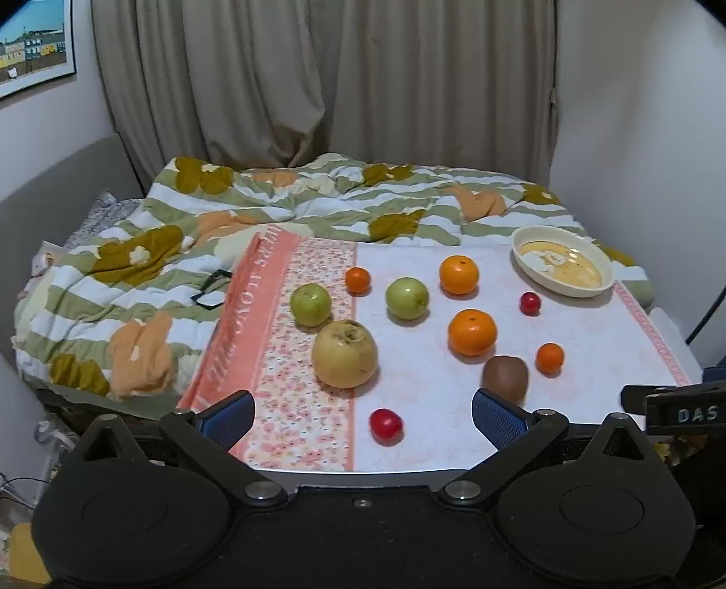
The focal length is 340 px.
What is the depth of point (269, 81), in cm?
113.4
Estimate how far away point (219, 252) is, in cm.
86.8
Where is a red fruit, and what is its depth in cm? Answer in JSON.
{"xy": [386, 424], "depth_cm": 30.4}
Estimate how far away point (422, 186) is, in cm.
121.0
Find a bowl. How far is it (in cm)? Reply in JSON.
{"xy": [530, 234], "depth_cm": 56.1}
